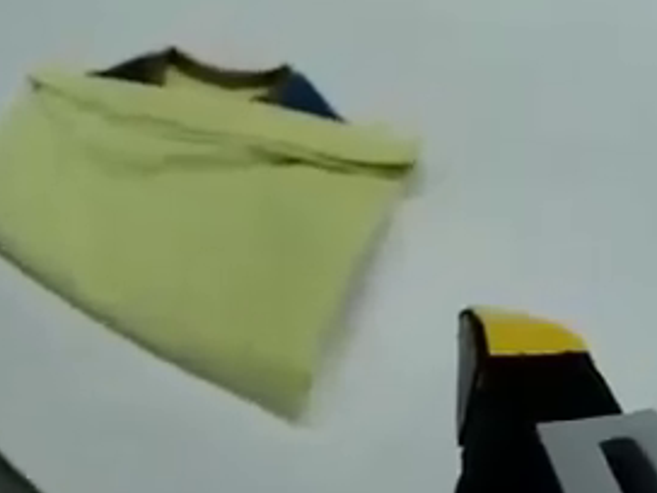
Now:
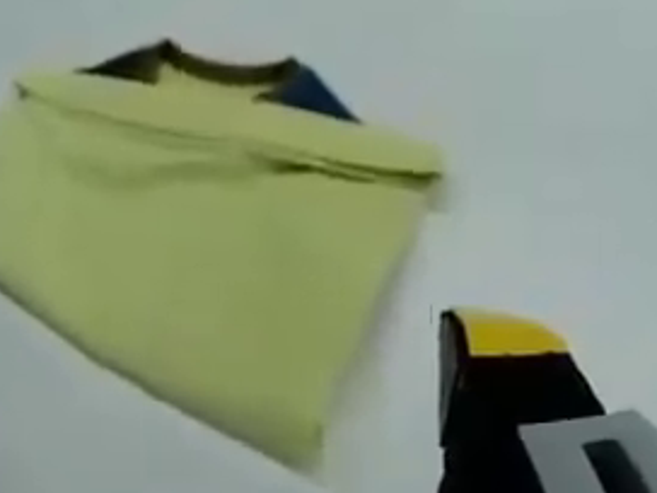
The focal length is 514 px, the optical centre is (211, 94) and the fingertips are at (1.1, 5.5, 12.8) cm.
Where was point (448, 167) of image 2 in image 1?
[422, 157]
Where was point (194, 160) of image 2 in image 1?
[198, 152]
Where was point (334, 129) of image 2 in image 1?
[323, 127]
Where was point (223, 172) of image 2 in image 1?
[224, 163]
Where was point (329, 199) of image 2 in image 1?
[317, 188]
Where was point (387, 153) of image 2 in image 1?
[370, 148]
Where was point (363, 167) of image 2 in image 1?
[348, 161]
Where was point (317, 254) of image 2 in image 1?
[306, 234]
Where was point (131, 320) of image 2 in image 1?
[138, 290]
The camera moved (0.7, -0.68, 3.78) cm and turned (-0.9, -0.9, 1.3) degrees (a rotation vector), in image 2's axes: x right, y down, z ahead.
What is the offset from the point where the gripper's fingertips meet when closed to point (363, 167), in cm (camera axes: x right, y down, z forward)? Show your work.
Same point in image 1: (348, 161)
Lens distortion: too large to triangulate
Estimated depth ≈ 26.3 cm
Right of the camera ≈ 8.1 cm
Down from the camera ≈ 3.9 cm
Offset = (right, down, depth) − fingertips = (8.1, 3.9, 26.3) − (1.1, 5.5, 12.8) = (7.0, -1.6, 13.5) cm
Is that point where the fingertips would close? no
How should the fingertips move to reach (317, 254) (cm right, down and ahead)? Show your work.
Same point in image 1: (306, 234)
Lens distortion: too large to triangulate
Estimated depth ≈ 24.8 cm
Right of the camera ≈ 5.4 cm
Down from the camera ≈ 8.1 cm
Offset = (right, down, depth) − fingertips = (5.4, 8.1, 24.8) − (1.1, 5.5, 12.8) = (4.3, 2.6, 12.0) cm
Is that point where the fingertips would close? no
